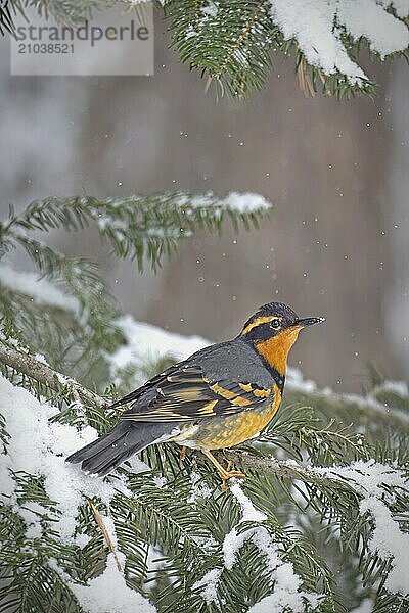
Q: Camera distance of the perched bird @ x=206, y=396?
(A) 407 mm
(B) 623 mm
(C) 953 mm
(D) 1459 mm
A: C
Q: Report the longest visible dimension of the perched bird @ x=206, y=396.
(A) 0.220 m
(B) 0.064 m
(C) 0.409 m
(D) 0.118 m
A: A
